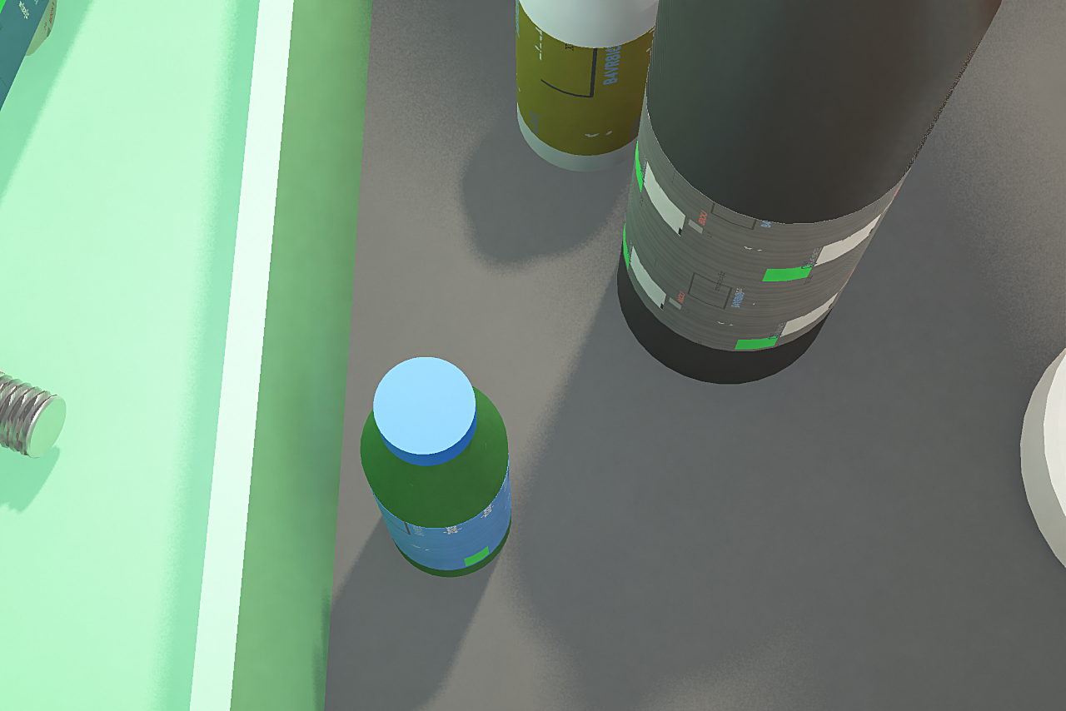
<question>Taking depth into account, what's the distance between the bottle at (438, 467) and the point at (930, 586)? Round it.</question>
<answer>Approximately 22 cm.</answer>
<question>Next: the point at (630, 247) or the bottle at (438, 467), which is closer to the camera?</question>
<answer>The bottle at (438, 467) sits closer.</answer>
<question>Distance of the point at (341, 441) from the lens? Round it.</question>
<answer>56 cm from the camera.</answer>
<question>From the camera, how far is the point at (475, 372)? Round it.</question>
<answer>58 cm, roughly.</answer>
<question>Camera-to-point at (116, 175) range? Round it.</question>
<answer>That's 60 cm.</answer>
